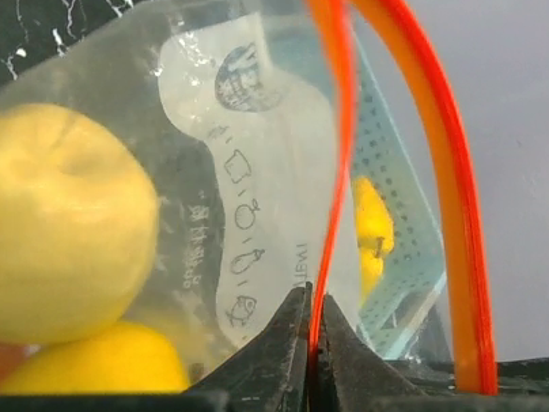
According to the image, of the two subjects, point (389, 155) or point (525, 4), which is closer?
point (389, 155)

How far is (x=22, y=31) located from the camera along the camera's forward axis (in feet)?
1.21

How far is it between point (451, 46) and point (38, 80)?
0.57m

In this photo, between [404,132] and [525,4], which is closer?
[525,4]

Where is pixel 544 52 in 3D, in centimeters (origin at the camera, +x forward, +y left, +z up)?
(65.4, -34.1, 19.5)

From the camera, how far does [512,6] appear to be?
0.68m

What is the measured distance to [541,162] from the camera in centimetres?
65.3

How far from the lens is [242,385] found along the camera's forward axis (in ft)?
0.27

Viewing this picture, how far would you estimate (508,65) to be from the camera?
682mm

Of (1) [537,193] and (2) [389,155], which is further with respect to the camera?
(1) [537,193]

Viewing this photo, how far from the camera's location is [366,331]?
486mm

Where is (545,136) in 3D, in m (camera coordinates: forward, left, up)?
(0.651, -0.343, 0.088)

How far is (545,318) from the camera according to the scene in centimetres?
65.0

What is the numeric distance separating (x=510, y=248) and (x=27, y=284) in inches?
25.05

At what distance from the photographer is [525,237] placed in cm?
66.5

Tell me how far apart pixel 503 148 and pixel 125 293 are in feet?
2.03

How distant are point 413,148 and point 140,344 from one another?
2.109ft

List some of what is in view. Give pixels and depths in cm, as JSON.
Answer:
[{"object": "pale yellow fruit", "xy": [30, 226], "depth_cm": 16.8}]
